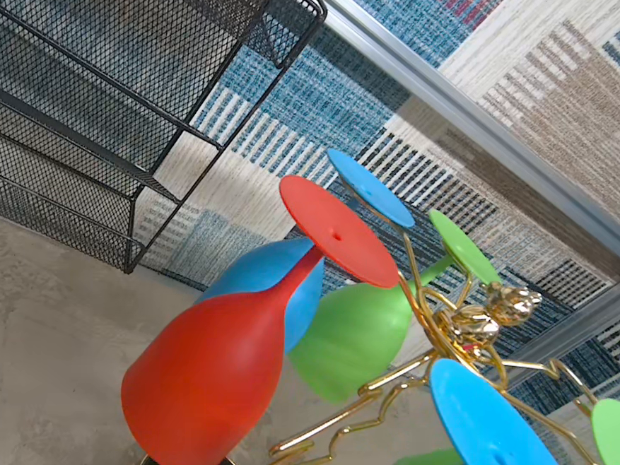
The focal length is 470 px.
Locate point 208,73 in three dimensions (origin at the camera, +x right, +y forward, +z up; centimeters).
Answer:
(-11.6, 52.1, 16.8)

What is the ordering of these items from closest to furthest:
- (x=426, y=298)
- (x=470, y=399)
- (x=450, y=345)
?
1. (x=470, y=399)
2. (x=450, y=345)
3. (x=426, y=298)

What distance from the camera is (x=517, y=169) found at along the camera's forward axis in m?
0.66

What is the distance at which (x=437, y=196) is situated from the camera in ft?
2.42

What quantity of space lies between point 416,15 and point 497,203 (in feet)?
1.05

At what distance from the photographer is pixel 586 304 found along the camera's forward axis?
3.229 ft

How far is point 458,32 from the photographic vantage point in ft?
1.91

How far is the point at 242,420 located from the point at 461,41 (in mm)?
477

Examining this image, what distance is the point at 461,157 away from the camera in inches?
27.76

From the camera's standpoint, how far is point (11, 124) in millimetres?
457

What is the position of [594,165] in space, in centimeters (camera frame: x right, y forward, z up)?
(36.4, 77.4, 8.6)

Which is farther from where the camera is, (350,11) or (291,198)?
(350,11)

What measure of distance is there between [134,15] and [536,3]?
427mm

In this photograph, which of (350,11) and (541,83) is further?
(541,83)

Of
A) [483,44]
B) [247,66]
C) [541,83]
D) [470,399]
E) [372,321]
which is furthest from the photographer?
[541,83]

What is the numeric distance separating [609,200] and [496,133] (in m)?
0.30

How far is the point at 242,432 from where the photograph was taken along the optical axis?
0.949ft

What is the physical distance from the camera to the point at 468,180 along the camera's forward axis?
2.414ft

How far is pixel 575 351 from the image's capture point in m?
0.99

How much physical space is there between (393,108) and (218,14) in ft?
0.84

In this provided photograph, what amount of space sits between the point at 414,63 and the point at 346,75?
0.08 metres

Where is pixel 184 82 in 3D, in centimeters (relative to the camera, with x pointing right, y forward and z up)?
(-14.3, 51.7, 15.9)

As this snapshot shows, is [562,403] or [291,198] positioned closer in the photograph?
[291,198]
